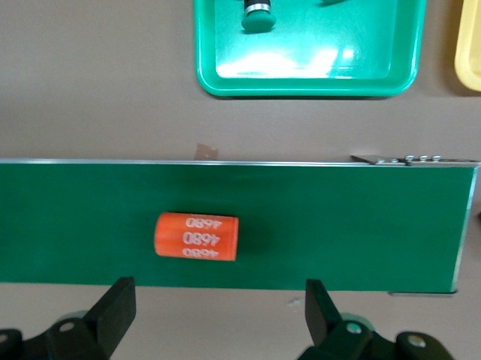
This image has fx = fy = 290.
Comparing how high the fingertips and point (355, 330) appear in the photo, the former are higher.
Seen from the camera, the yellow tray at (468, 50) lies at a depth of 31.7cm.
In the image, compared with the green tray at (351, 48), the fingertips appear lower.
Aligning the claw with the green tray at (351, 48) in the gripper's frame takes 14.3cm right and 19.7cm up.
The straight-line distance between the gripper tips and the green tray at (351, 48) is 31.7cm.
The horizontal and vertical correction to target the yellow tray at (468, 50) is 26.1cm right and 18.5cm up.
